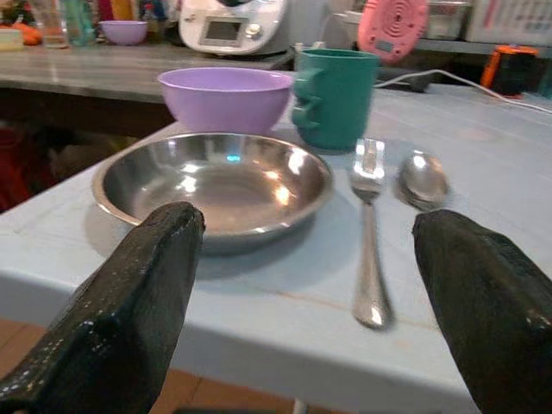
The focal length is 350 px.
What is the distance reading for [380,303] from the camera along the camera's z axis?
17.5cm

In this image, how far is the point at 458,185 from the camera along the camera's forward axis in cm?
30.6

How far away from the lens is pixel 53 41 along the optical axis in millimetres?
953

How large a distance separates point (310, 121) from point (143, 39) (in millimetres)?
981

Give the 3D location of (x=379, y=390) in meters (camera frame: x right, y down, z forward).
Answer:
(0.043, 0.079, 0.146)

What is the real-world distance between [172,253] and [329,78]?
279 mm

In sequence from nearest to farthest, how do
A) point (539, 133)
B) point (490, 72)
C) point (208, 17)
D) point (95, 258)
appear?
point (95, 258), point (539, 133), point (490, 72), point (208, 17)

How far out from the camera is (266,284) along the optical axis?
0.615 ft

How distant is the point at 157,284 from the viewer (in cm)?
6.8

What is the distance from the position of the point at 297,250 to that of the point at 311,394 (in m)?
0.08

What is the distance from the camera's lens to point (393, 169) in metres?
0.33

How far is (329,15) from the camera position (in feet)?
3.48

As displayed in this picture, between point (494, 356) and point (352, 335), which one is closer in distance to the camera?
point (494, 356)

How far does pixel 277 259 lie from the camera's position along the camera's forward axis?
206 millimetres

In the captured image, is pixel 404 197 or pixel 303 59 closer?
pixel 404 197

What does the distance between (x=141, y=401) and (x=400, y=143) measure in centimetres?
38.6

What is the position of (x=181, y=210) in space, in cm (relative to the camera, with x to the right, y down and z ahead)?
(-2.4, 0.2, 8.9)

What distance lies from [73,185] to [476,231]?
0.29 metres

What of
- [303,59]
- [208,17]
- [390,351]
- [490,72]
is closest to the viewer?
[390,351]

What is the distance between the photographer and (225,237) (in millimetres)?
183

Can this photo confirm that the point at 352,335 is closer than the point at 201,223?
No

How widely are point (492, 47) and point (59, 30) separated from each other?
1.06 meters

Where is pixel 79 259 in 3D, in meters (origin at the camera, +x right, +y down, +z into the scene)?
(-0.113, 0.032, 0.200)
